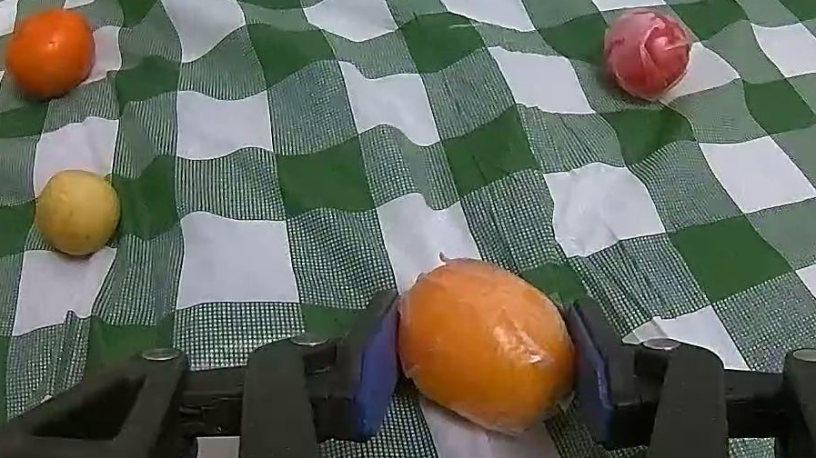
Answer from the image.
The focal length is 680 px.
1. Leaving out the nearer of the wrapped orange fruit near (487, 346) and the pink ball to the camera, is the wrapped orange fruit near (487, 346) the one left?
no
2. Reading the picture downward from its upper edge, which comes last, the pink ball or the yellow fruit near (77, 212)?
the yellow fruit
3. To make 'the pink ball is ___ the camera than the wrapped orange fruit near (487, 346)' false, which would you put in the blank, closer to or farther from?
closer to
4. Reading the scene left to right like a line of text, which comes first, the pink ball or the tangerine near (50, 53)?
the tangerine
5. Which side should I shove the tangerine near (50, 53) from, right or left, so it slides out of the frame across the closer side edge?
right
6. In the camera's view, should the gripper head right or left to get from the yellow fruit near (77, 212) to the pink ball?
right
